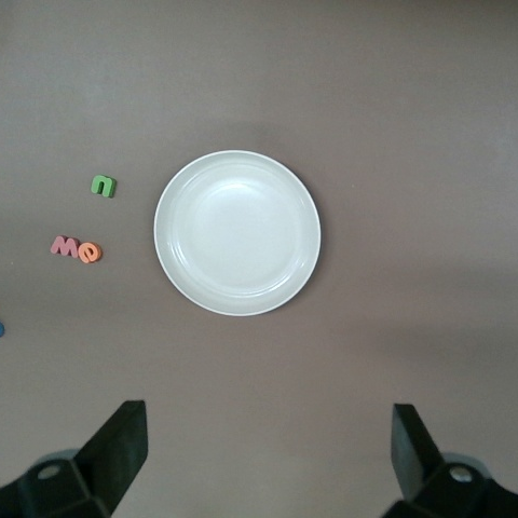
- Side offset from my fingertips to the beige plate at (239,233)? No need to be exact.
- left: 6 centimetres
- Up or down in my own frame, to aim at the beige plate?
- up
- What advance is still needed to bring the fingertips level with the beige plate? No need to be exact.
- 36 centimetres
